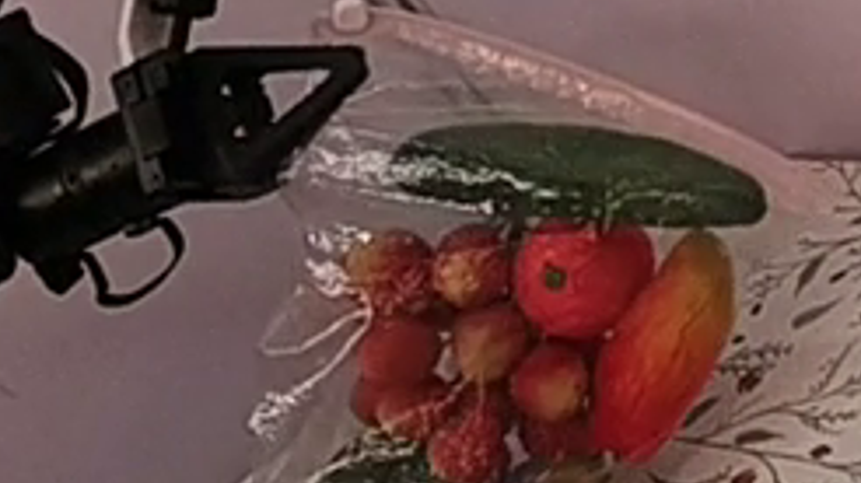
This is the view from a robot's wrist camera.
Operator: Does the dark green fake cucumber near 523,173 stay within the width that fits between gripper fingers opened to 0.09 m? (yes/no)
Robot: Yes.
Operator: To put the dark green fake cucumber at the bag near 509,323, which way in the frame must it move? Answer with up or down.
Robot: Down.
